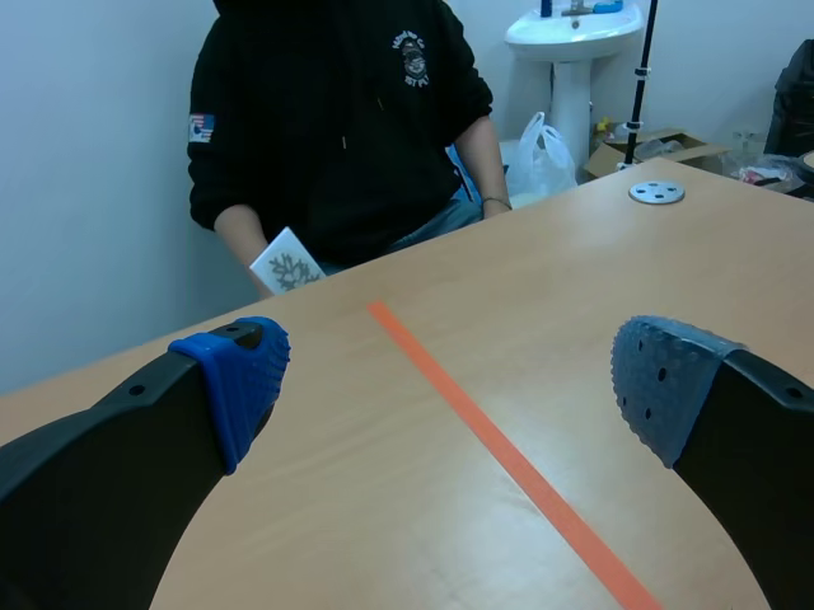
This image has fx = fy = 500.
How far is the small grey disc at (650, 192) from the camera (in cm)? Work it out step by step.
Physical size: about 7.7 cm
Endpoints: (630, 192), (684, 192)
Size in pixels = 684 - 630 = 54 px
Depth = focal length * physical size / size in pixels = 500 * 7.7 / 54 = 71.3 cm
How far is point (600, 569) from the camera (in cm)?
32.3
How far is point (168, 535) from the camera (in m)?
0.09
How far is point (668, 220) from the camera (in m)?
0.68
